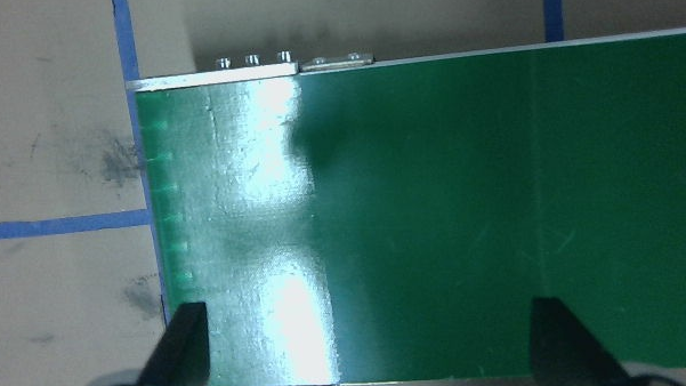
Measured from the fingertips, the green conveyor belt is 8cm away.
